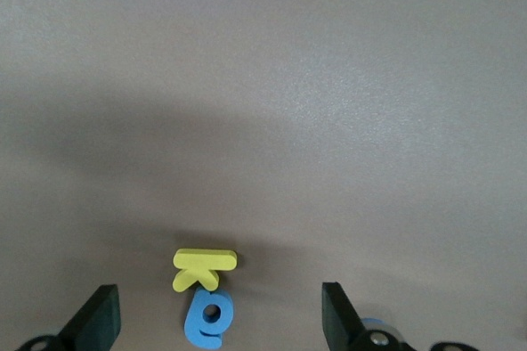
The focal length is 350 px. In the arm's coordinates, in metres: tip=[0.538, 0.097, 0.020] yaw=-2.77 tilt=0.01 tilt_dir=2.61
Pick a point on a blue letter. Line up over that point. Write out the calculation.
Blue letter: pixel (209, 323)
Spot straight below the gripper: (223, 271)
Offset right in the image ≈ -0.009 m
Offset up in the image ≈ -0.031 m
Image right, in the arm's axes = (cos(yaw), sin(yaw)) = (cos(-2.77), sin(-2.77)) = (-0.932, -0.363)
Image up, in the arm's axes = (-sin(yaw), cos(yaw)) = (0.363, -0.932)
Move = offset right × image right + offset up × image up = -0.009 × (-0.932, -0.363) + (-0.031) × (0.363, -0.932) = (-0.003, 0.032) m
New position = tip + move = (0.538, 0.097) + (-0.003, 0.032) = (0.535, 0.129) m
Length of the move = √((-0.003)² + 0.032²) = 0.032 m
Lined up to begin with (within 0.02 m)? 0.032 ≥ 0.02, so no
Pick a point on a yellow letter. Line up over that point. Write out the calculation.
Yellow letter: pixel (203, 267)
Spot straight below the gripper: (223, 271)
Offset right in the image ≈ -0.011 m
Offset up in the image ≈ 0.002 m
Image right, in the arm's axes = (cos(yaw), sin(yaw)) = (cos(-2.77), sin(-2.77)) = (-0.932, -0.363)
Image up, in the arm's axes = (-sin(yaw), cos(yaw)) = (0.363, -0.932)
Move = offset right × image right + offset up × image up = -0.011 × (-0.932, -0.363) + 0.002 × (0.363, -0.932) = (0.011, 0.002) m
New position = tip + move = (0.538, 0.097) + (0.011, 0.002) = (0.549, 0.099) m
Length of the move = √(0.011² + 0.002²) = 0.011 m
Lined up to begin with (within 0.02 m)? 0.011 < 0.02, so yes
